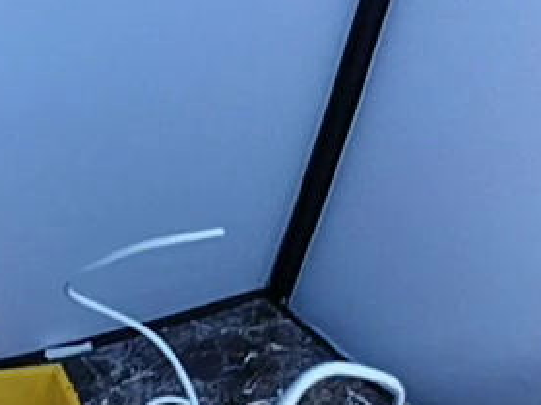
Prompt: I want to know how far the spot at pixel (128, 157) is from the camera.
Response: 72.9 centimetres.

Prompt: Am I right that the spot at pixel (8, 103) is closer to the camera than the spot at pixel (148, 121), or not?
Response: Yep.

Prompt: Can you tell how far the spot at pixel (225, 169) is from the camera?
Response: 85.1 centimetres.

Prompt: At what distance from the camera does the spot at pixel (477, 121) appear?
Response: 80.1 centimetres.

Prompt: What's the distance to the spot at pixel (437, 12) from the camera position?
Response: 82.0 centimetres.

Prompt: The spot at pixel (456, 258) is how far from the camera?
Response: 84.8 centimetres.

